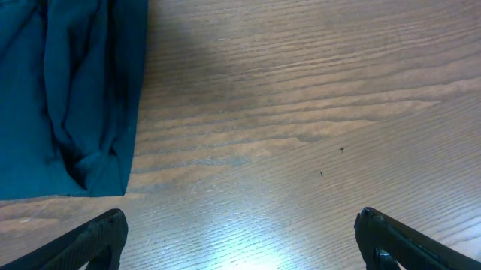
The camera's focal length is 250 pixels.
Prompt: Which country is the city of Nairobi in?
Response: Kenya

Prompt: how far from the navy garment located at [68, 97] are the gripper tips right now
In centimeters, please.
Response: 15.8 cm

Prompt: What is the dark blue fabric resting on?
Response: The fabric is lying on a wood-grain surface.

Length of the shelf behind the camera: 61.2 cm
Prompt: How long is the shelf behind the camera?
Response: 61.2 cm

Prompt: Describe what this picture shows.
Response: A view from a gripper, with its two dark fingertips at the bottom corners, over a brown wood-grain surface with a folded dark blue cloth at the left.

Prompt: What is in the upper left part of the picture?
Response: A dark teal-blue cloth

